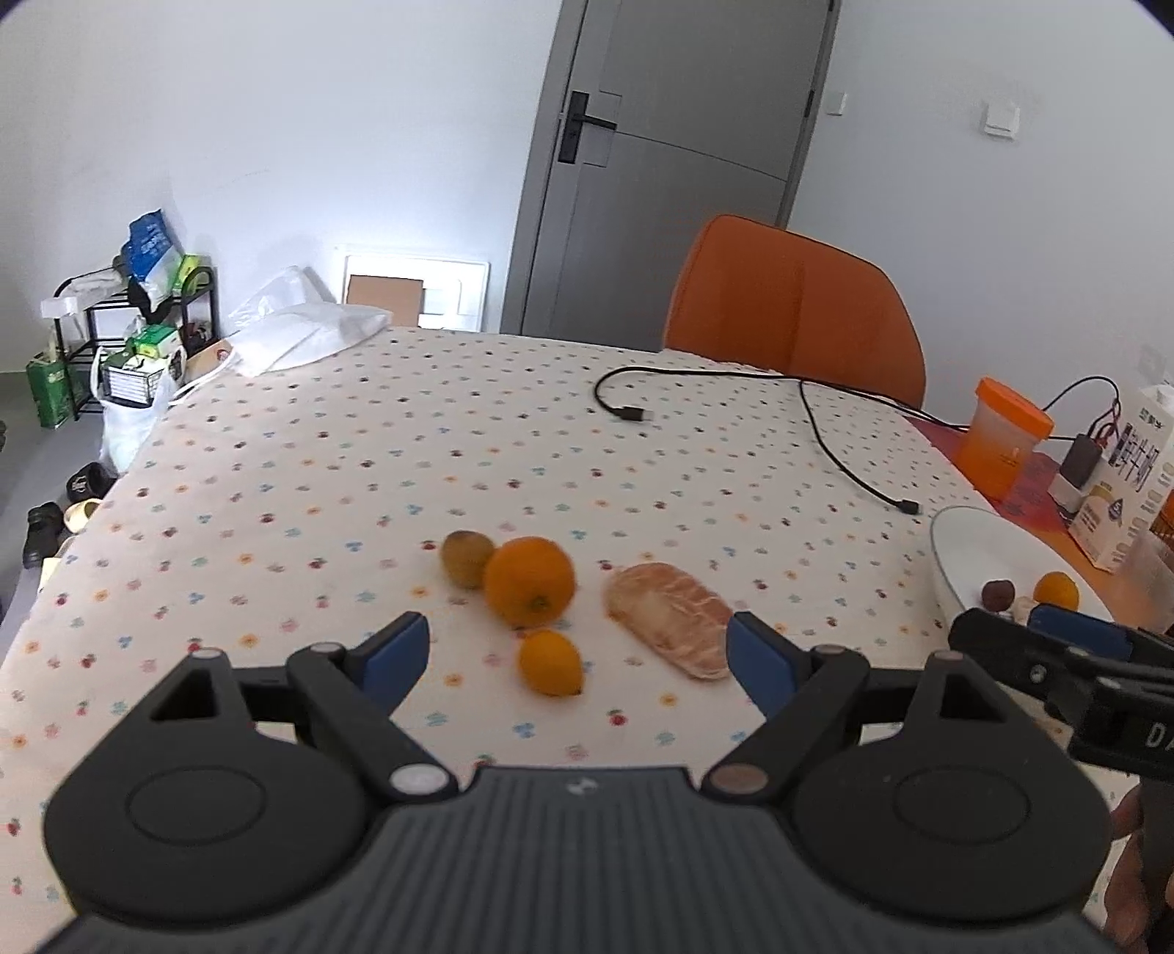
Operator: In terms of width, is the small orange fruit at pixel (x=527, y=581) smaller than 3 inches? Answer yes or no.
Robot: yes
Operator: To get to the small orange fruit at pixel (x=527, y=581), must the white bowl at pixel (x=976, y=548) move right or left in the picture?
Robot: left
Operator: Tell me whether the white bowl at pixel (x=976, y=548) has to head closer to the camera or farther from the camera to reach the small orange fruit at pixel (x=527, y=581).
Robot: closer
